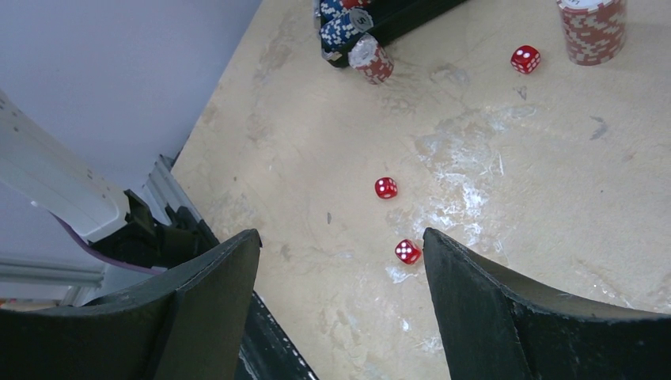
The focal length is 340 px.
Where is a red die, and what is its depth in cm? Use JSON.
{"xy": [525, 59], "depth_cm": 30.1}
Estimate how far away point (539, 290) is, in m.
0.082
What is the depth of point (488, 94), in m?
0.330
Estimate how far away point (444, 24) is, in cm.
38.5
